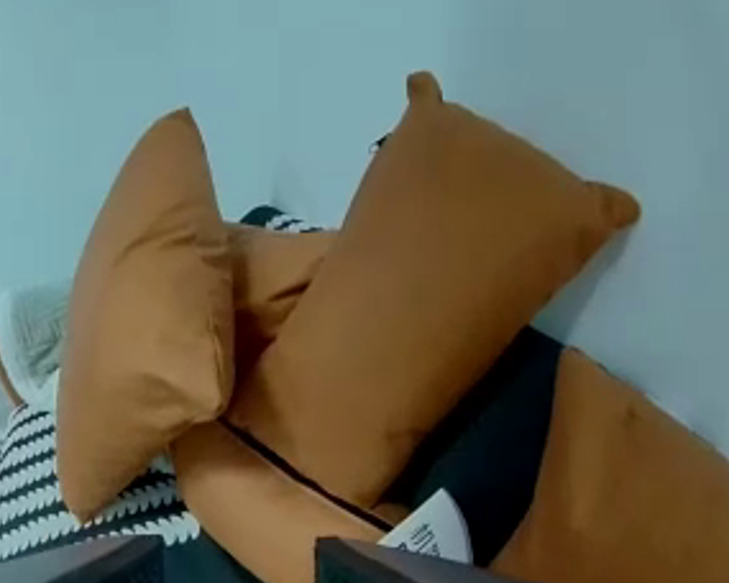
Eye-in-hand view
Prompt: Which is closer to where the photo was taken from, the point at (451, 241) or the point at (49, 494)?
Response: the point at (451, 241)

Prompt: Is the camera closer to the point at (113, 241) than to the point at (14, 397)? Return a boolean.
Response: true

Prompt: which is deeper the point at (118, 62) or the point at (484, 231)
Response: the point at (118, 62)

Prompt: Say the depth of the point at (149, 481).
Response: ~45.0 centimetres

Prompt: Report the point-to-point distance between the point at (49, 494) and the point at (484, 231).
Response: ~64.7 centimetres

